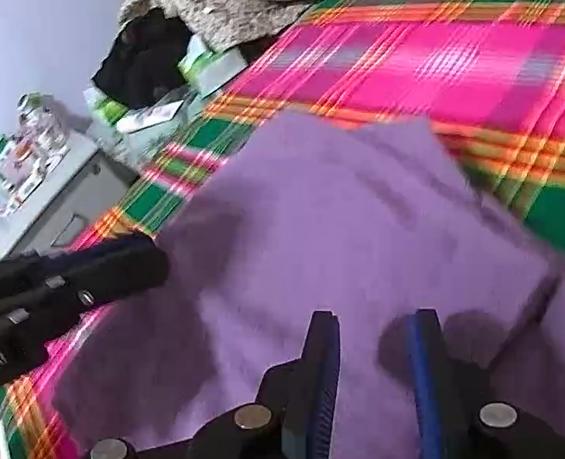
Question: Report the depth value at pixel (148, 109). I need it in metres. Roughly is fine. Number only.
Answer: 0.94

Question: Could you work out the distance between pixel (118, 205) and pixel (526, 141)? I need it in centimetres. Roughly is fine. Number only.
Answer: 33

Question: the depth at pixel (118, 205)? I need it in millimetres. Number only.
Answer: 405

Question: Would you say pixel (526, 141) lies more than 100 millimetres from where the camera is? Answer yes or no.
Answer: yes

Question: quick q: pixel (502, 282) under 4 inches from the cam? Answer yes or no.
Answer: no

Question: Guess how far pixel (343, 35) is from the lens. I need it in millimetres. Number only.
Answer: 382

